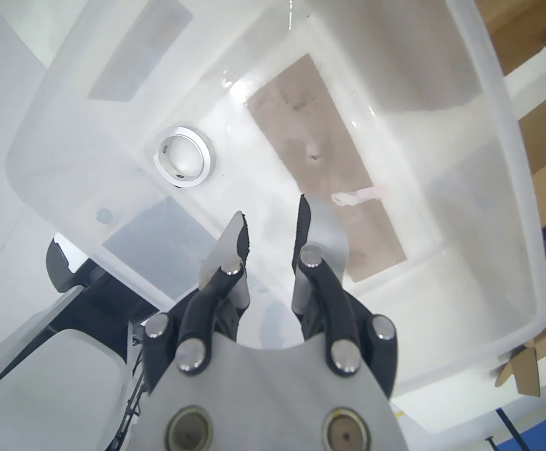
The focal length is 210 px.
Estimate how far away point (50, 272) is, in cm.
70.0
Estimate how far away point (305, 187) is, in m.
0.185
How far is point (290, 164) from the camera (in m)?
0.176
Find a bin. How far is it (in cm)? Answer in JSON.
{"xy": [491, 106], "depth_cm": 15.2}
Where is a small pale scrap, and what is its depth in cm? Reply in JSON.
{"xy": [359, 196], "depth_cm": 18.7}
